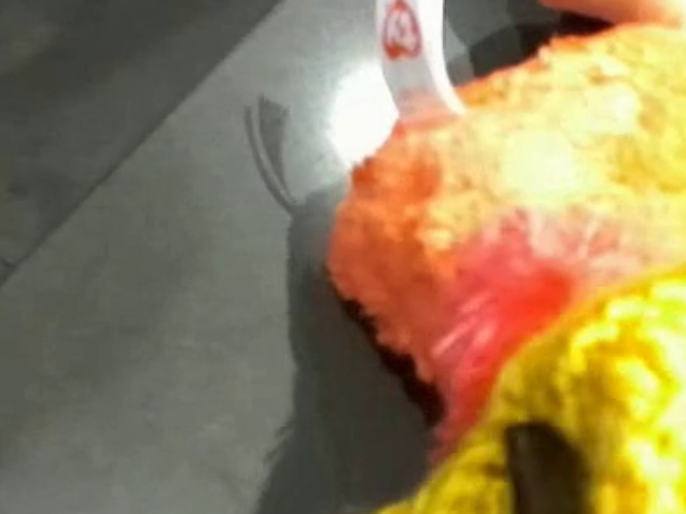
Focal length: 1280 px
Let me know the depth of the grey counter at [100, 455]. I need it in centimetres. The depth is 23.6cm.
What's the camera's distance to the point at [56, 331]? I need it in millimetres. 247mm or so.
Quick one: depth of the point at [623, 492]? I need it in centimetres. It's 14.5cm away.
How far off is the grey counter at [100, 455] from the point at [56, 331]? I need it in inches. Approximately 1.0in.
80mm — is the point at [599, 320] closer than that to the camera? No.
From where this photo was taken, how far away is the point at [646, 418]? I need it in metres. Roughly 0.148m from the viewpoint.
